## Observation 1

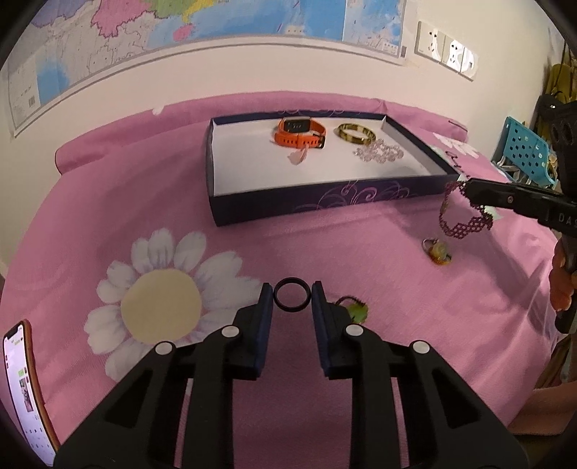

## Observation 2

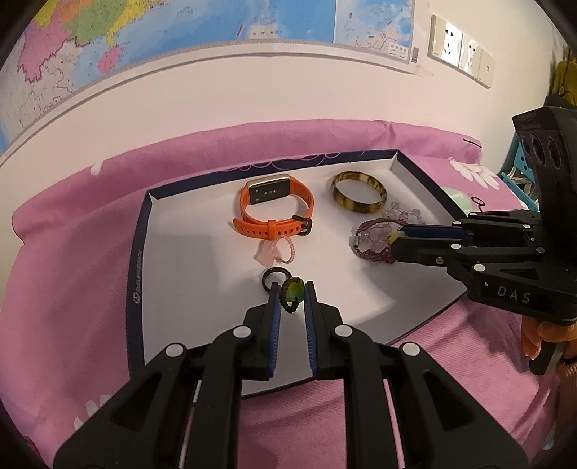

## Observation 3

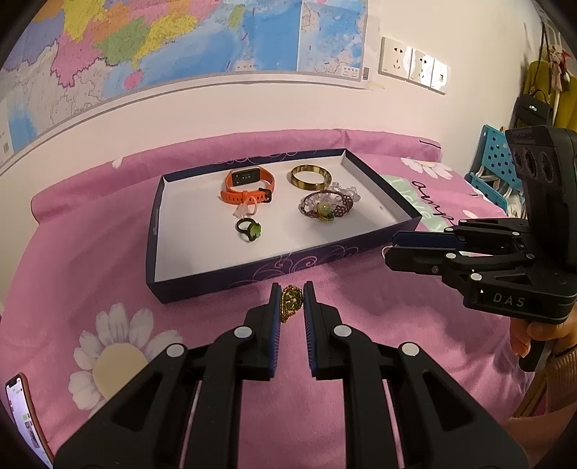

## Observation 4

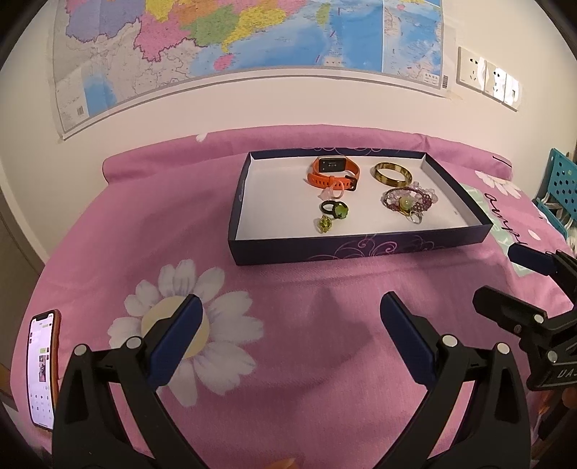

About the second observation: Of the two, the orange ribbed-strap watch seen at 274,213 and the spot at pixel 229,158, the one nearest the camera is the orange ribbed-strap watch seen at 274,213.
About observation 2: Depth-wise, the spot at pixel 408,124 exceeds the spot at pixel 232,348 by twenty-five centimetres.
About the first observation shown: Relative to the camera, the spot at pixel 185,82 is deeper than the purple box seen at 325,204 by nine centimetres.
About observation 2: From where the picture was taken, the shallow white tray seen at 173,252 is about seventeen centimetres away.
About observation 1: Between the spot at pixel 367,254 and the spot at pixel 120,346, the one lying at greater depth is the spot at pixel 367,254.
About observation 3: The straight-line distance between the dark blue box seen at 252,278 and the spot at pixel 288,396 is ten centimetres.
